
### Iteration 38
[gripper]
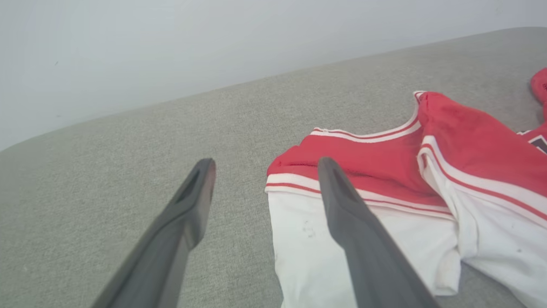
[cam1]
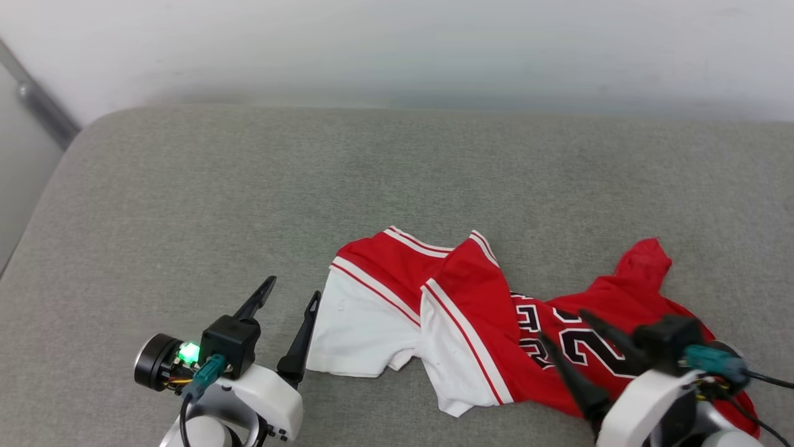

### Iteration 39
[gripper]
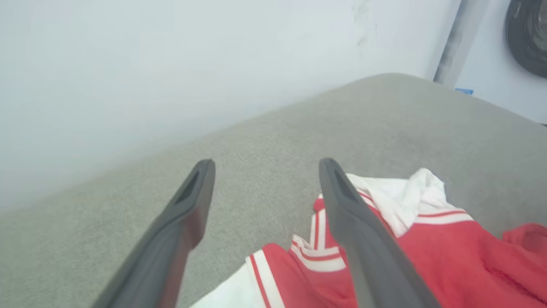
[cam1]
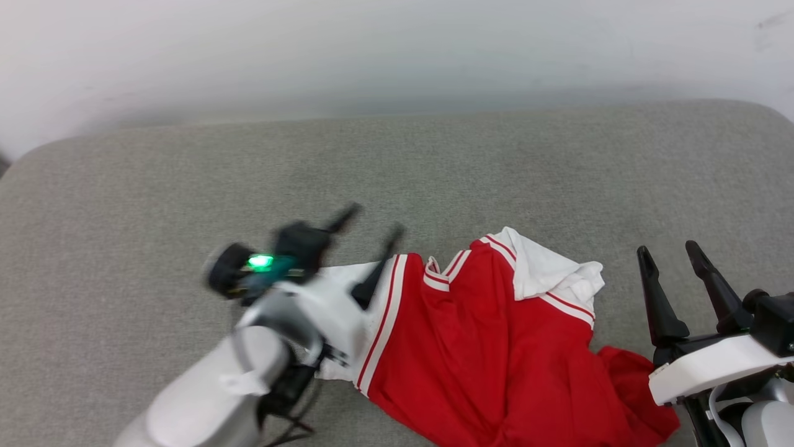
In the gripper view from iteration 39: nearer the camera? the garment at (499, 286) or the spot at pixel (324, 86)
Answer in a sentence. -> It's the garment at (499, 286).
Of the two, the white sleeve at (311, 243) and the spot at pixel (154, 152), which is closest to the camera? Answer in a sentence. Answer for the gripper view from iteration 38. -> The white sleeve at (311, 243) is the nearer one.
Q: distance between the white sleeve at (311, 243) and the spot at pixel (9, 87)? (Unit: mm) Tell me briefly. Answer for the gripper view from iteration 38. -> Somewhere around 663 mm.
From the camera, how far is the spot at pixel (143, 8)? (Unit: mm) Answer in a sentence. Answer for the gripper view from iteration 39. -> It's about 431 mm away.
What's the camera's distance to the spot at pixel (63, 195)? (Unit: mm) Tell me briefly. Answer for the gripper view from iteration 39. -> Roughly 346 mm.
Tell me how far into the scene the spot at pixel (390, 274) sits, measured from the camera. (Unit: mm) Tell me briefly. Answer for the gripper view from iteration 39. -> About 62 mm.
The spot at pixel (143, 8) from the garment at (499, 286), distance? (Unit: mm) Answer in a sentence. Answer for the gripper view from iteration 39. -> That's roughly 573 mm.
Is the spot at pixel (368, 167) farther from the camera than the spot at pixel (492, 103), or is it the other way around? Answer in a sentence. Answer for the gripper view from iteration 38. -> The farther one is the spot at pixel (492, 103).
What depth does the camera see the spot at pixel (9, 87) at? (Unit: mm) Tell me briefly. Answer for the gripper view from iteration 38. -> Depth: 505 mm.
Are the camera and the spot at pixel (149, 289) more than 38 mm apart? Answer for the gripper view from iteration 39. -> yes
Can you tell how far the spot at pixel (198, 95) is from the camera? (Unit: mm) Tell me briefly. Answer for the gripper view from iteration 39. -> About 564 mm.
